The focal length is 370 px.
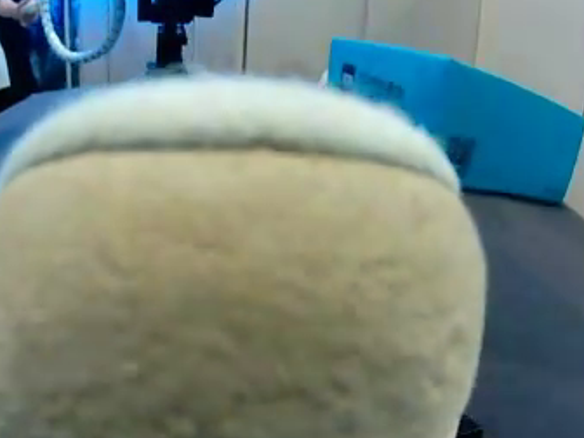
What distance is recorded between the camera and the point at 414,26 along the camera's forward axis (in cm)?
188.1

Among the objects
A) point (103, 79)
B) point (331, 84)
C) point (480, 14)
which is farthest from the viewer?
point (480, 14)

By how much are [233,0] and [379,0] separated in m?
0.81

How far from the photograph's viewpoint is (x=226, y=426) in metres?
0.04

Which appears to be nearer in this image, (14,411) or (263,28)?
(14,411)

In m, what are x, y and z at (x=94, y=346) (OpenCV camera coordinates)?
(-0.022, 0.014, 0.035)

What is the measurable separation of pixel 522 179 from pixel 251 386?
19.80 inches

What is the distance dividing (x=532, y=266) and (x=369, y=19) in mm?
1955

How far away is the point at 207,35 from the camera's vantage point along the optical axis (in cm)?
172.2

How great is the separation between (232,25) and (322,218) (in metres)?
1.99

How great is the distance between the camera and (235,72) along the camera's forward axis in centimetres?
185.7

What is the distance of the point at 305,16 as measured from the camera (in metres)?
1.77

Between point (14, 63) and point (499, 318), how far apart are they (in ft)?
7.13

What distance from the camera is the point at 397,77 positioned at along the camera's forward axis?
428mm

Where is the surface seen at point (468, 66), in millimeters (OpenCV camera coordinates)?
(190, -159, 329)

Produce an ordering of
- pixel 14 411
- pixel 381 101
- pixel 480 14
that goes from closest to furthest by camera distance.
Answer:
pixel 14 411 → pixel 381 101 → pixel 480 14

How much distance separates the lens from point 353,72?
54.9 centimetres

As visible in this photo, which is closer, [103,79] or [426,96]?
[426,96]

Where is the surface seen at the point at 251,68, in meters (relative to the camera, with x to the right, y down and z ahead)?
(-0.190, -0.817, 1.864)

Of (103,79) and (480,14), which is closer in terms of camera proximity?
(103,79)

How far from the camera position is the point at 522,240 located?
1.025ft

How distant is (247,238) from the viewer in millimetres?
41

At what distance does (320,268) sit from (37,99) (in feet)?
2.80
